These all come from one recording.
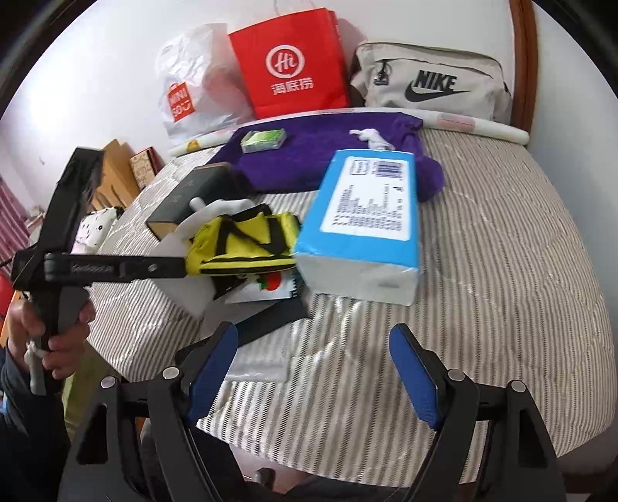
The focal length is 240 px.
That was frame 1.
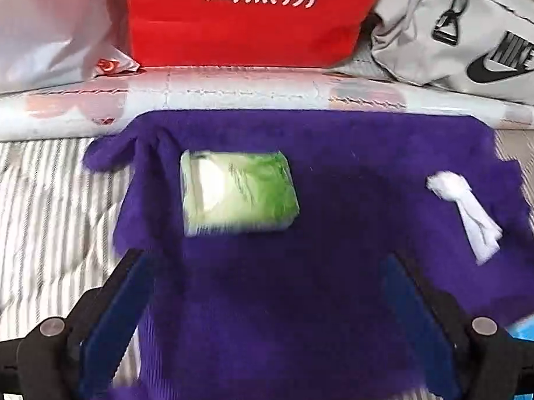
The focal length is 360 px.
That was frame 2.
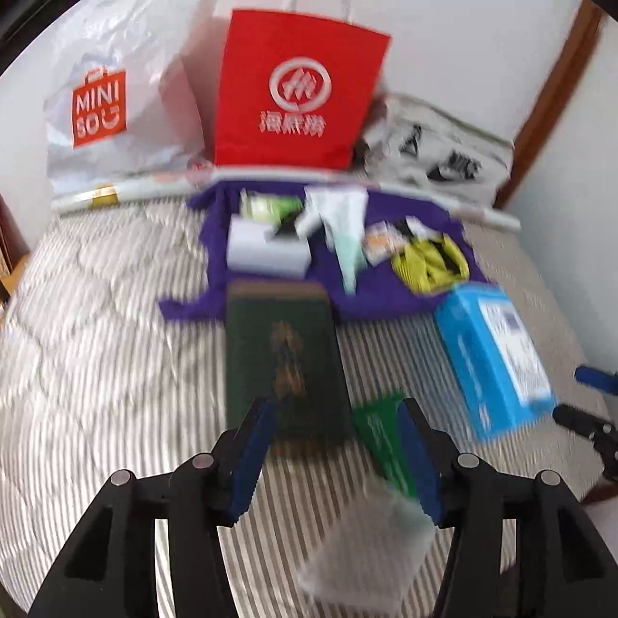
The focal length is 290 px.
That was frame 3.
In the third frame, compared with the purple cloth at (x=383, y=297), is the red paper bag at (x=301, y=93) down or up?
up
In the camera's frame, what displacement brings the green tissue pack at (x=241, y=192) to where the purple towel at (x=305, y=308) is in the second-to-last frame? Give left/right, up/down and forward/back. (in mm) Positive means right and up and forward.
42, -77, -11
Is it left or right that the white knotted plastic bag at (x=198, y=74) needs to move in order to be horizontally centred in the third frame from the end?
right
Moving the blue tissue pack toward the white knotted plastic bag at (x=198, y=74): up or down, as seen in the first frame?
up
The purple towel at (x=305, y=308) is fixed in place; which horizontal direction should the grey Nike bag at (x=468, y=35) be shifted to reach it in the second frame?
left
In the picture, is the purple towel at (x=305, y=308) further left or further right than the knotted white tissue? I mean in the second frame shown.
left
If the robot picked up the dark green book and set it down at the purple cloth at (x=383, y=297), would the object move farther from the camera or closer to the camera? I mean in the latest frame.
farther
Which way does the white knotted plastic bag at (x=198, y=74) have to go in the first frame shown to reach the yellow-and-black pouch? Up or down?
down
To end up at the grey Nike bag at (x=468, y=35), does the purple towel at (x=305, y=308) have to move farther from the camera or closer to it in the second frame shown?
farther
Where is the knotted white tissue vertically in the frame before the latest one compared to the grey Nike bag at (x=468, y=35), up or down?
down
